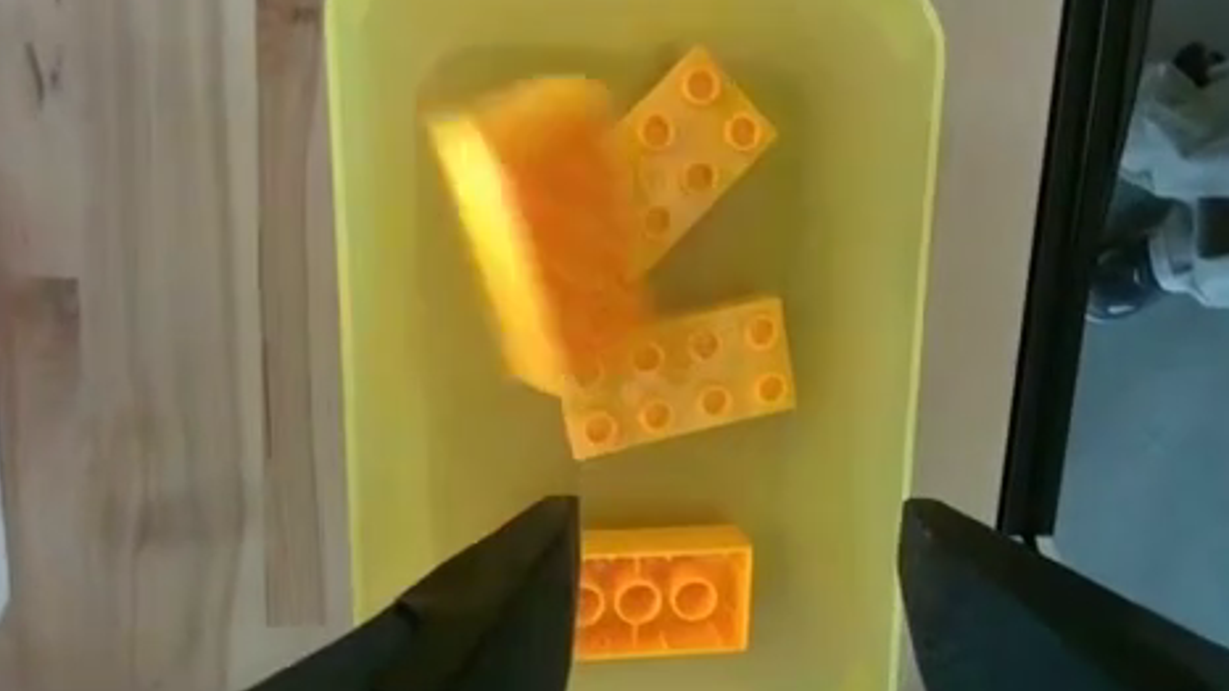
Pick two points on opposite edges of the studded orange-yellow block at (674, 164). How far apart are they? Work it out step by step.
Physical size ≈ 3.1 cm
Endpoints: (627, 117), (713, 203)
Size in pixels = √((713 − 627)² + (203 − 117)²) = 122 px
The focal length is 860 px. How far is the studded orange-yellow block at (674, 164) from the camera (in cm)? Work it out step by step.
Distance = focal length × physical size / size in pixels = 860 × 3.1 / 122 = 21.9 cm
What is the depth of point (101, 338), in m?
0.23
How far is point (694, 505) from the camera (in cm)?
26.3
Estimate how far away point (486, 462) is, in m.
0.25
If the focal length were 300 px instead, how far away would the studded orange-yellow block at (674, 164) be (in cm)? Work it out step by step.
Distance = focal length × physical size / size in pixels = 300 × 3.1 / 122 = 7.6 cm
